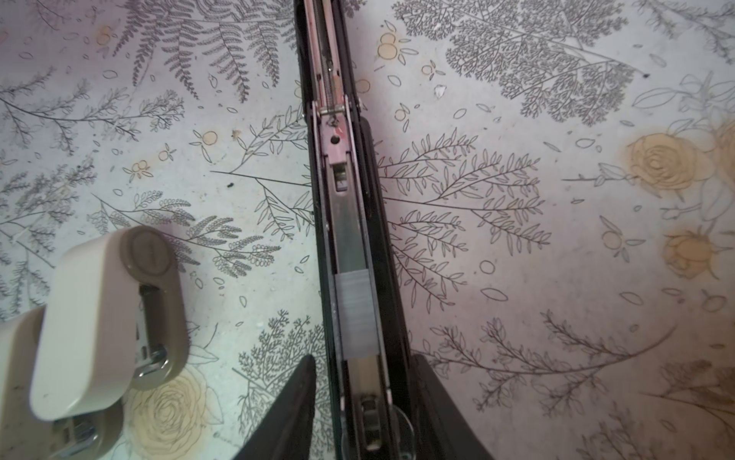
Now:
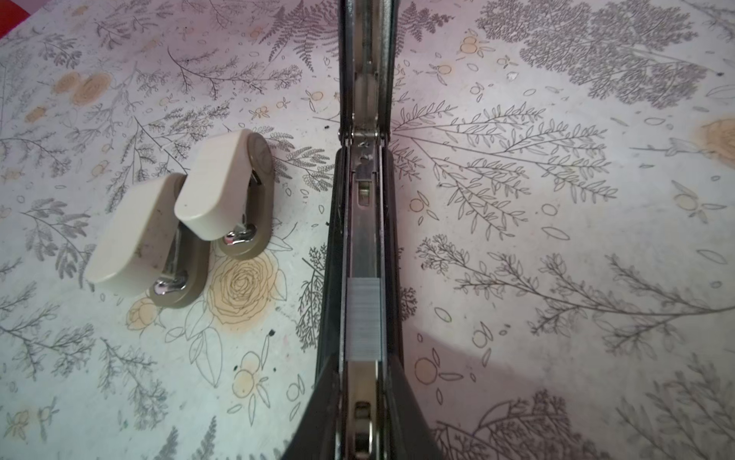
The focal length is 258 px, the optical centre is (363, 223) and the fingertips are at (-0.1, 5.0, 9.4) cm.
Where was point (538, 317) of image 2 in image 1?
[482, 392]
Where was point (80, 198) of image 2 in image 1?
out of view
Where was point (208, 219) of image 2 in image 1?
[88, 399]
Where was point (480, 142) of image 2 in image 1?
[411, 189]
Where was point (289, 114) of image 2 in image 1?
[178, 170]
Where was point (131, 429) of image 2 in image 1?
out of view
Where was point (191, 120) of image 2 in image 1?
[45, 190]
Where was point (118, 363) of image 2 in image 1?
out of view
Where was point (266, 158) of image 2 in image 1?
[157, 253]
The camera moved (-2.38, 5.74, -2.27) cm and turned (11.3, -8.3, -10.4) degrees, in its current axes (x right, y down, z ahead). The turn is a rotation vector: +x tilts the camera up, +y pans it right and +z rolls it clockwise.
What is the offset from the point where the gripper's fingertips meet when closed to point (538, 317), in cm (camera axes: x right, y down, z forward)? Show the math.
In image 1: (482, 392)
Lens distortion: small
Corrected for the turn = (482, 392) rotated by (-11.3, 8.3, 10.4) degrees = (511, 527)
Shift in y = 527 - 317 = 210 px
Pixels from centre = 527 - 223 = 304 px
Depth = (focal length * move down - pixels from centre * move ahead) / shift = (258 * 5.74 - 304 * (-2.27)) / 210 = (1480.92 - (-690.08)) / 210 = 2171 / 210 = 10.3 cm
Right of the camera ~ 7.0 cm
Down from the camera ~ 3.5 cm
Offset = (right, down, depth) - fingertips = (7.0, 3.5, 10.3) - (-0.1, 5.0, 9.4) = (7.1, -1.5, 0.9) cm
Between the fingers? no
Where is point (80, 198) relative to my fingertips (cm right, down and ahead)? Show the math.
In image 1: out of view, so can't triangulate
Depth by eye ~ 18.4 cm
Right of the camera ~ -20.2 cm
Down from the camera ~ -1.6 cm
Offset = (right, down, depth) - fingertips = (-20.2, -1.6, 18.4) - (-0.1, 5.0, 9.4) = (-20.1, -6.6, 9.0) cm
Between the fingers? no
